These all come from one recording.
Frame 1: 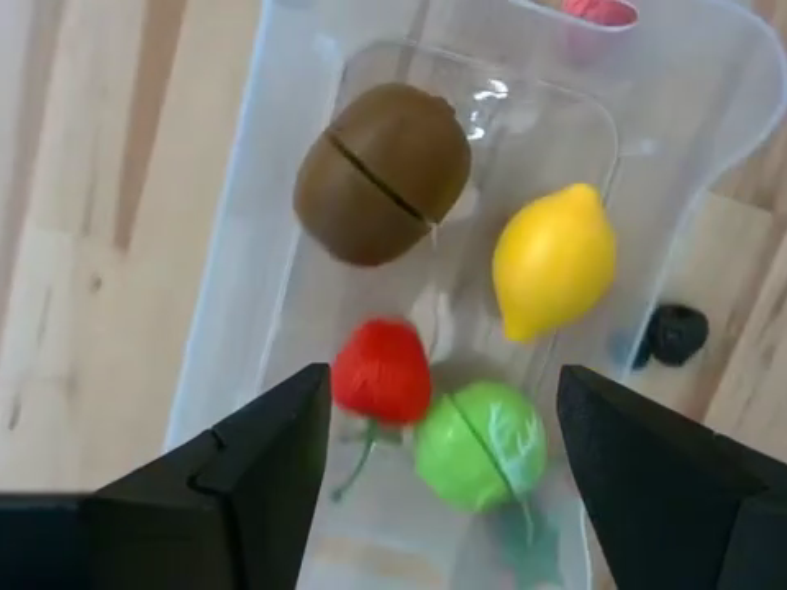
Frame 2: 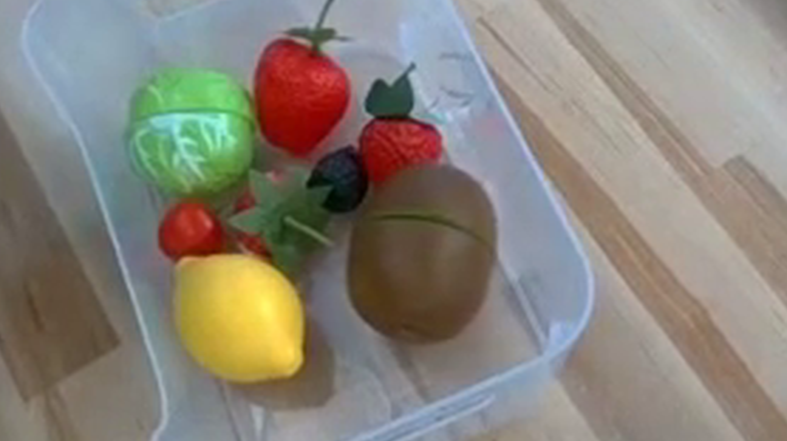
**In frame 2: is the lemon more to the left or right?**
Left.

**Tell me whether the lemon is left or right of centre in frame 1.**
Right.

